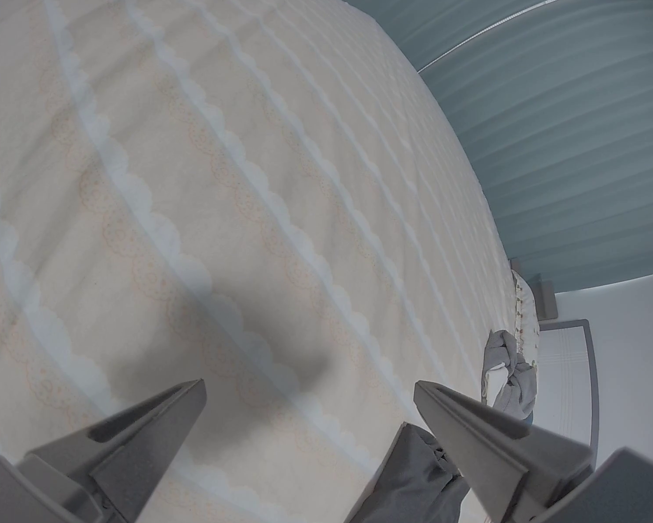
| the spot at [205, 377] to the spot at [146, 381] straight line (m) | 0.031 |
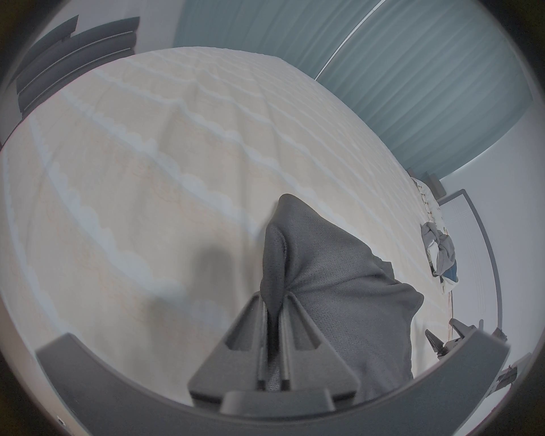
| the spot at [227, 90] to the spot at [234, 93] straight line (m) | 0.014 |
